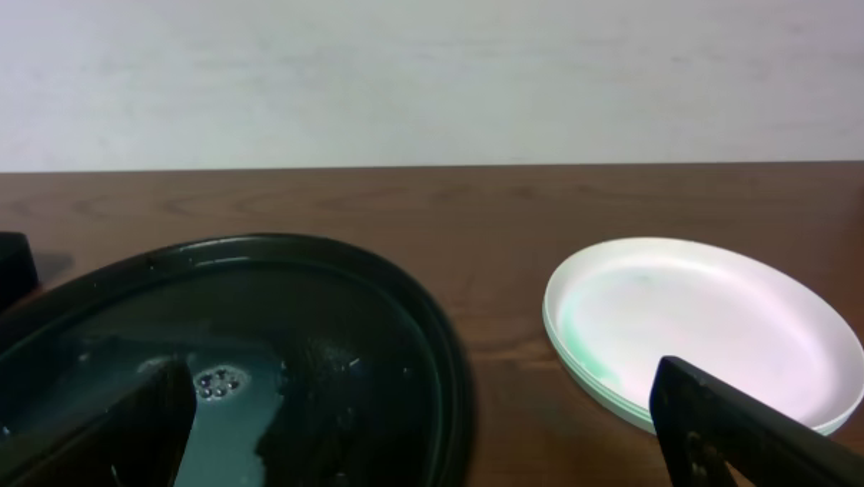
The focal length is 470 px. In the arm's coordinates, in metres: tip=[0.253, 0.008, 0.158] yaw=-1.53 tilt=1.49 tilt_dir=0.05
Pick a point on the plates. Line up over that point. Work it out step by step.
Plates: at (698, 322)
Going straight down, the gripper lands: below the image
Offset right in the image: about 0.193 m
Offset up in the image: about 0.191 m
Image right, in the arm's axes = (cos(yaw), sin(yaw)) = (cos(-1.53), sin(-1.53)) = (0.041, -0.999)
Image up, in the arm's axes = (-sin(yaw), cos(yaw)) = (0.999, 0.041)
Move = offset right * image right + offset up * image up = 0.193 * (0.041, -0.999) + 0.191 * (0.999, 0.041) = (0.199, -0.185) m
Target = tip + move = (0.253, 0.008) + (0.199, -0.185) = (0.452, -0.177) m
Distance to move = sqrt(0.199^2 + (-0.185)^2) = 0.272 m
Lined up already (within 0.02 m)? 0.272 >= 0.02, so no
